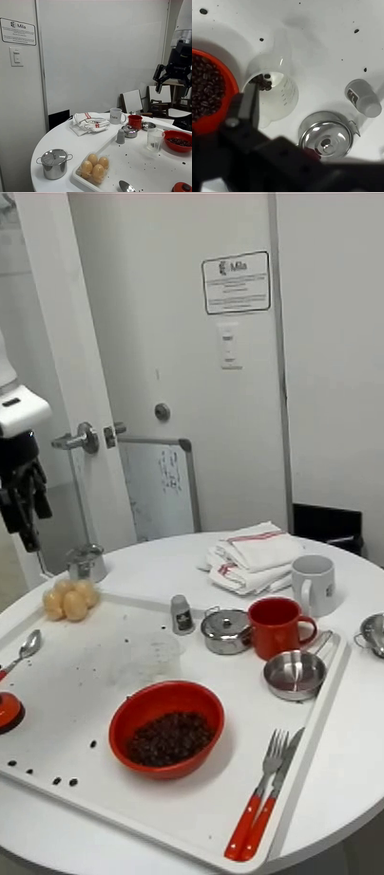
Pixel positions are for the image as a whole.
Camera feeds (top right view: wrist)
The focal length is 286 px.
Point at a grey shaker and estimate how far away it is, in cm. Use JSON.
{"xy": [362, 98], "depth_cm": 45.1}
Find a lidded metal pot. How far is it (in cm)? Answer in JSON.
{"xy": [324, 136], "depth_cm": 49.2}
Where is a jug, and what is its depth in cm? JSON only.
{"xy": [276, 99], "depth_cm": 49.9}
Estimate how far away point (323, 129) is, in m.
0.492
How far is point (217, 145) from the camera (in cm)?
11.1
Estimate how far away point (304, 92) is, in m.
0.508
